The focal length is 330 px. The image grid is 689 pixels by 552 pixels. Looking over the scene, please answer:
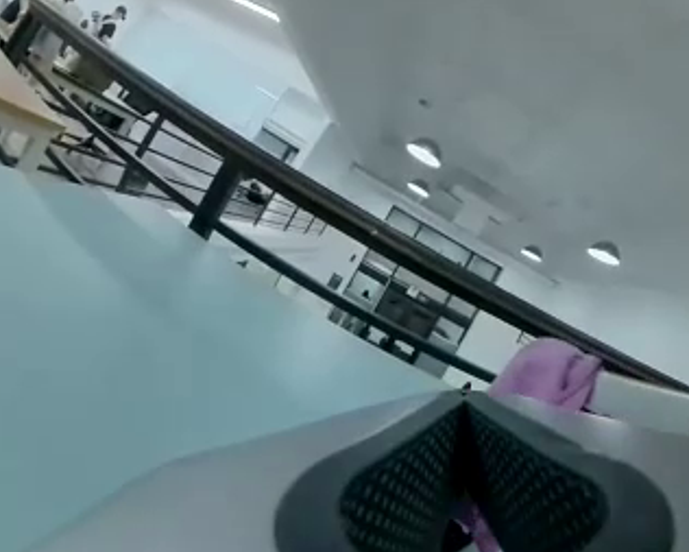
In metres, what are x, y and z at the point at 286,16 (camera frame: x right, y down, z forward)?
(-0.719, -2.346, 2.655)

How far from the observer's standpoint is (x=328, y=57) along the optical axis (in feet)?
11.767

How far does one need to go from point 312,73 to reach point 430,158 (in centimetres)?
188.1

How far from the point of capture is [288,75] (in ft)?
17.777

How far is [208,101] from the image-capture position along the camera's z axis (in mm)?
5462

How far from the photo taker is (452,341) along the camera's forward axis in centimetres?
761.3

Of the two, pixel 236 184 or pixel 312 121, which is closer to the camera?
pixel 236 184

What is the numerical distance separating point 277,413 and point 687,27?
3.339m

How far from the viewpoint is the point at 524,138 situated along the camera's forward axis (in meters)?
3.780

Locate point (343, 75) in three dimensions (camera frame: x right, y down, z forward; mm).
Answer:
(-166, -2661, 4061)

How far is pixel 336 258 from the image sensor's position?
8115 millimetres

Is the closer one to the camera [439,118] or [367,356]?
[367,356]

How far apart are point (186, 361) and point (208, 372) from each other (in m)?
0.029

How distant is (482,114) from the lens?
389.9 centimetres

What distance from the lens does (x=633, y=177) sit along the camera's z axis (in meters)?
2.923

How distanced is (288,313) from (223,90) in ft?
20.358

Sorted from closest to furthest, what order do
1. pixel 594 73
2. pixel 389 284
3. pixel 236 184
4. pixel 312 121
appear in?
pixel 236 184 < pixel 594 73 < pixel 312 121 < pixel 389 284
